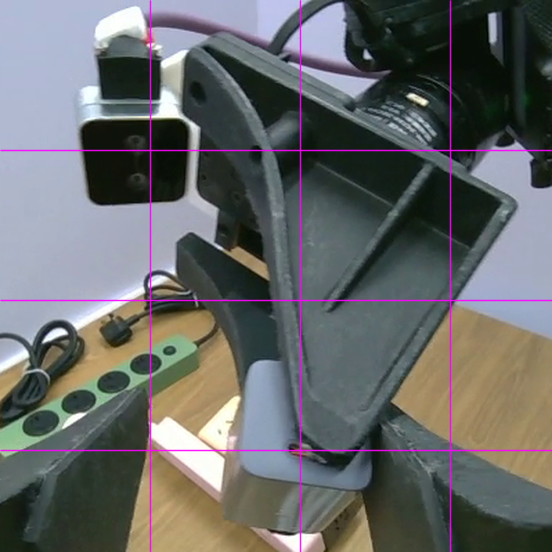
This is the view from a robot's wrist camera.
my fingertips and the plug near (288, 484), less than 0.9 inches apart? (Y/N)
N
